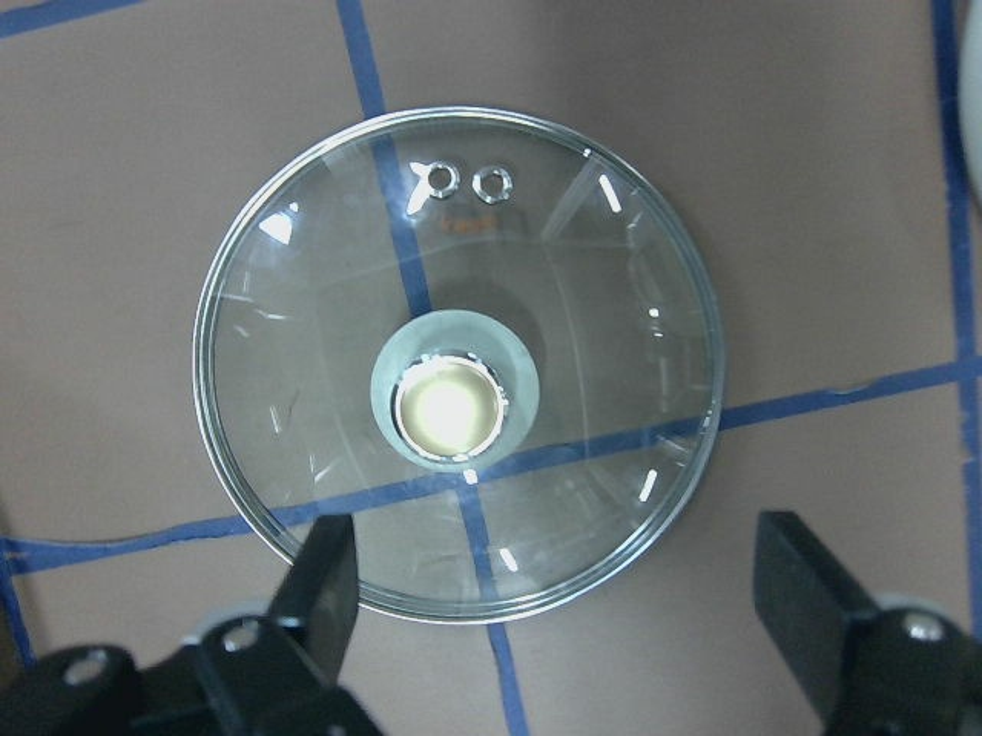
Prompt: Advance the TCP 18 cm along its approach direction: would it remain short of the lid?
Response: No

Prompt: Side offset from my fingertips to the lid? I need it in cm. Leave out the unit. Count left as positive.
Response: 3.3

